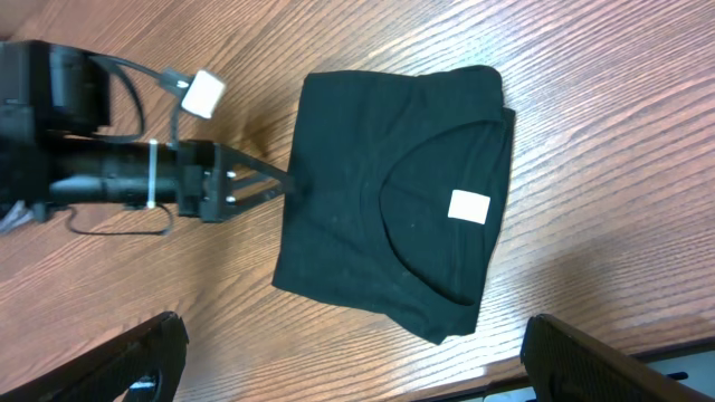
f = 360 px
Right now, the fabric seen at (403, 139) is 27.8 centimeters from the gripper tips.
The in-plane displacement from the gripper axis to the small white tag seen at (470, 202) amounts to 10.9 centimeters right and 7.4 centimeters down.
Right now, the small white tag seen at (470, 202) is 27.4 centimeters from the gripper tips.
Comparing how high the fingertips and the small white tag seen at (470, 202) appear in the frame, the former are lower.
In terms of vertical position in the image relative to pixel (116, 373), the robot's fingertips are further up.
